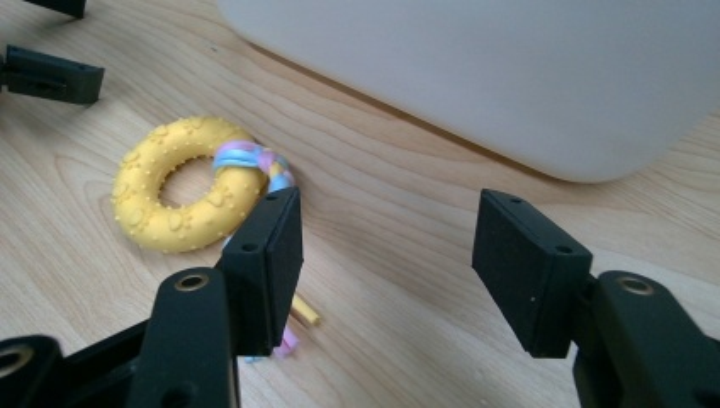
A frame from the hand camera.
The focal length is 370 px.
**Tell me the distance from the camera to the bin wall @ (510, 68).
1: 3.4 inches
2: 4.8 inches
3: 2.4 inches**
2

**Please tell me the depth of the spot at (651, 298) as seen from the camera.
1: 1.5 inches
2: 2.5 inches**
2

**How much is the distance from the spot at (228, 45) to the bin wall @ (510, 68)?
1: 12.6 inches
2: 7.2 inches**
2

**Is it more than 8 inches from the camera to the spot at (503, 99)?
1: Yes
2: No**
2

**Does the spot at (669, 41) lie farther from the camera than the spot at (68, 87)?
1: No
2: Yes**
1

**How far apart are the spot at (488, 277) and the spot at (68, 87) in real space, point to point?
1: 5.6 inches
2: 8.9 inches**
2

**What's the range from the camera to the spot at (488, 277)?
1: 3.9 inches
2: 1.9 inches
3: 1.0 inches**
1

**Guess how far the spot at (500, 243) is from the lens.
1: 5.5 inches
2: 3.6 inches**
2

